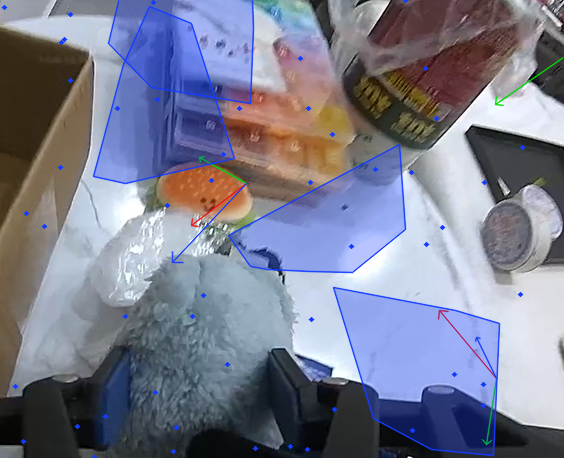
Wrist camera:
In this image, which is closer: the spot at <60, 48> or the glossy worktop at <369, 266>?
spot at <60, 48>

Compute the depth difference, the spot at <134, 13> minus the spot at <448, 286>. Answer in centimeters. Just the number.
113.4

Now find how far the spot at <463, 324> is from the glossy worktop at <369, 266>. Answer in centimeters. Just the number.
10.2

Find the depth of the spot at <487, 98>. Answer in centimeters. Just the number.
125.5

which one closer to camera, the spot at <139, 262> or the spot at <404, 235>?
spot at <139, 262>

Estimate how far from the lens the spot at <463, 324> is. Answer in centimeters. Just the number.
38.1

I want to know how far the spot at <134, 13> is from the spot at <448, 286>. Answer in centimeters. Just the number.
153.9

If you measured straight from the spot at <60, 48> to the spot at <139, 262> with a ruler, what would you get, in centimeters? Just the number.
11.7

